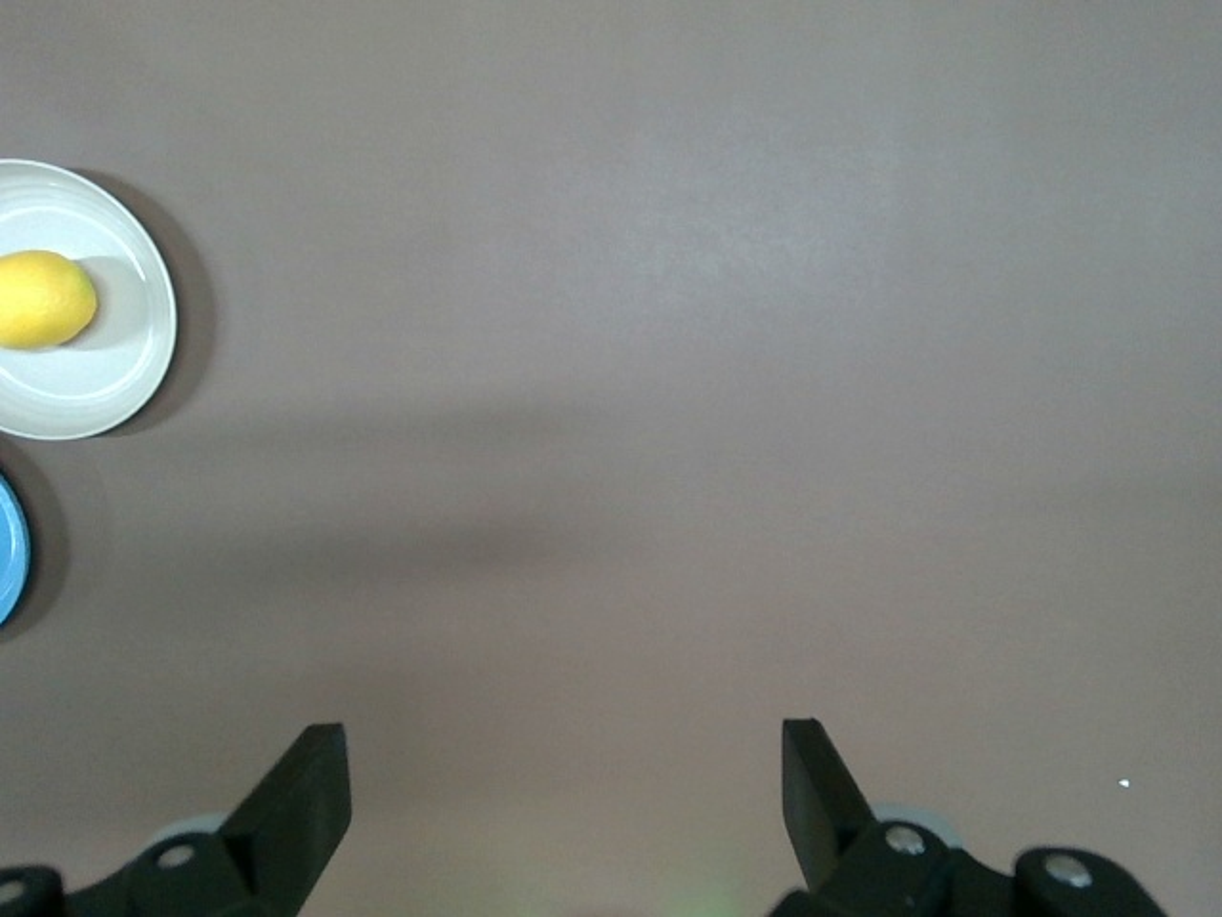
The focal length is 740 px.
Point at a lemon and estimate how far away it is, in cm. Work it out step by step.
Pixel: (48, 297)
Endpoints: (48, 251), (48, 346)
Apparent size = 346 - 251 = 95 px
Actual size ~ 6.5 cm
Distance = focal length * actual size / apparent size = 740 * 6.5 / 95 = 50.6 cm
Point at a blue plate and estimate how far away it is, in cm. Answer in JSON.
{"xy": [14, 533], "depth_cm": 54.9}
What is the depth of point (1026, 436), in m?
0.58
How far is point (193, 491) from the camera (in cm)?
57.3
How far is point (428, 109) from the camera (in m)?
0.53
